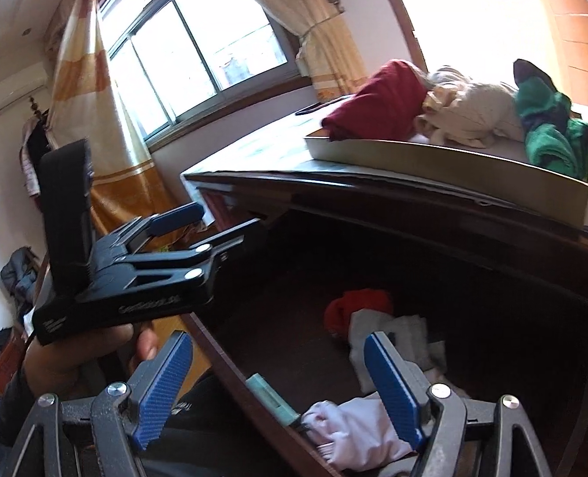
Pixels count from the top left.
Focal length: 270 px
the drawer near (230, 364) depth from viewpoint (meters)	0.195
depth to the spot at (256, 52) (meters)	1.302
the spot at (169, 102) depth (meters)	1.698
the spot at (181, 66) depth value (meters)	1.488
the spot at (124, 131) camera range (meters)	1.542
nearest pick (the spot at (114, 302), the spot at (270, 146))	spot at (114, 302)
